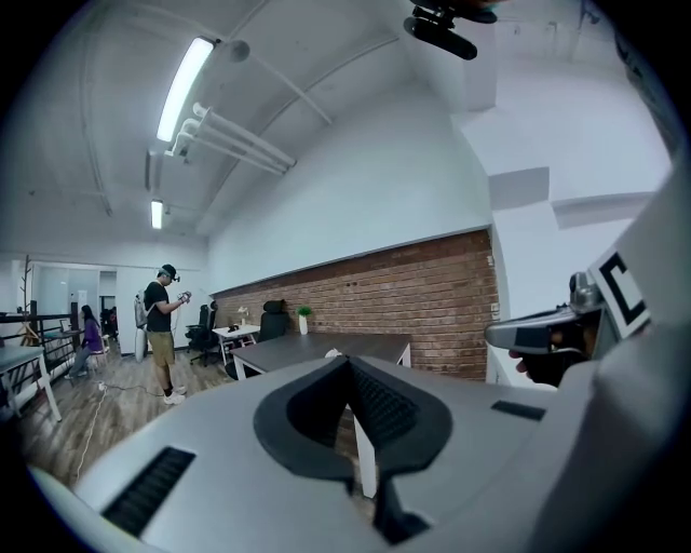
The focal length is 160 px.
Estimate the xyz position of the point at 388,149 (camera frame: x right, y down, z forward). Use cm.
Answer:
(36.1, -107.2, 115.2)

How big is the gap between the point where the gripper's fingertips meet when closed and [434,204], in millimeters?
1182

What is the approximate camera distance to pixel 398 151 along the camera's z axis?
3.621 feet

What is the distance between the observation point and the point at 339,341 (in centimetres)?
122.8

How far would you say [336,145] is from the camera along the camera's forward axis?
145.1 cm

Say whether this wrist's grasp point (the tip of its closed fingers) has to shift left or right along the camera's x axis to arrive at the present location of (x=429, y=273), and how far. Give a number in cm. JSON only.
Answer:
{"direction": "right", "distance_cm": 60.3}

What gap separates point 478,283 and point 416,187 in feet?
2.638

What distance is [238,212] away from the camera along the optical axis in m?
2.668

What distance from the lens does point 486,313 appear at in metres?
0.884

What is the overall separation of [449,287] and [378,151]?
125.6 centimetres

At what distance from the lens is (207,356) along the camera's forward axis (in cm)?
269.1

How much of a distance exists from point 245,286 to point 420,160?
3013 mm

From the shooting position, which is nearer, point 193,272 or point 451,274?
point 451,274

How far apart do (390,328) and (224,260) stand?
11.261 feet

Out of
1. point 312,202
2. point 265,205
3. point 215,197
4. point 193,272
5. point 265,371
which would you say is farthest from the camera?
point 193,272

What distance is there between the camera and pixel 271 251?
1.927 m

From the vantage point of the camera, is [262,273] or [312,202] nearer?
[312,202]

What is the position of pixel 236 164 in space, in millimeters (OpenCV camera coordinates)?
(-1614, -1665, 1883)

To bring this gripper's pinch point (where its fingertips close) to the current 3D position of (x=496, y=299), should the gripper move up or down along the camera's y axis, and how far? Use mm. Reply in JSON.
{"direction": "down", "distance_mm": 104}

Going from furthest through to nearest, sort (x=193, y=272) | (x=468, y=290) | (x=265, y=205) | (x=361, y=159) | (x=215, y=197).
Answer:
(x=193, y=272)
(x=215, y=197)
(x=265, y=205)
(x=361, y=159)
(x=468, y=290)

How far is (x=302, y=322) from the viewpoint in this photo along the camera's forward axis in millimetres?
1609

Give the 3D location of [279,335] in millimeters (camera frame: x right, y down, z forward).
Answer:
(-754, 674, 1722)

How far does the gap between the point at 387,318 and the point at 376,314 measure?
0.096 meters

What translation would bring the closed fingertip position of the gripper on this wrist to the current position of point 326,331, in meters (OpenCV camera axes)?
(-0.198, 0.502, 1.485)

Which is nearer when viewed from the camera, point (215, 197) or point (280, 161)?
point (280, 161)

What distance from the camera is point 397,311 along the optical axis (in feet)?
4.019

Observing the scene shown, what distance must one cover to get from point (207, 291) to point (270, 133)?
4138 millimetres
